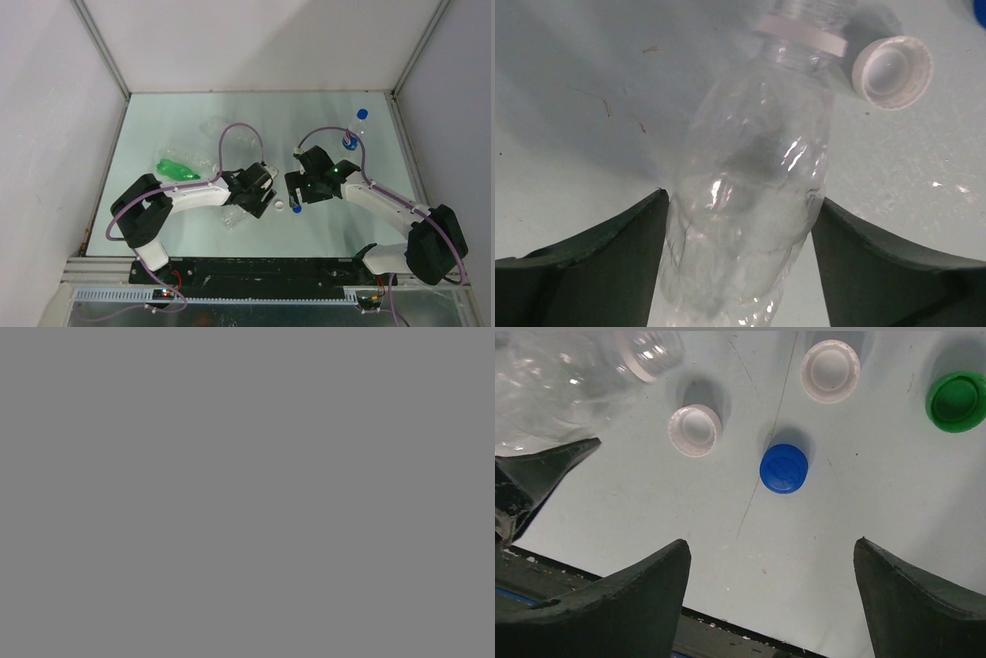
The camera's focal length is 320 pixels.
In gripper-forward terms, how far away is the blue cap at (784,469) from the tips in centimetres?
Roughly 6.1cm.
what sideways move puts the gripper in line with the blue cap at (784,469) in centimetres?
Right: 0.8cm.
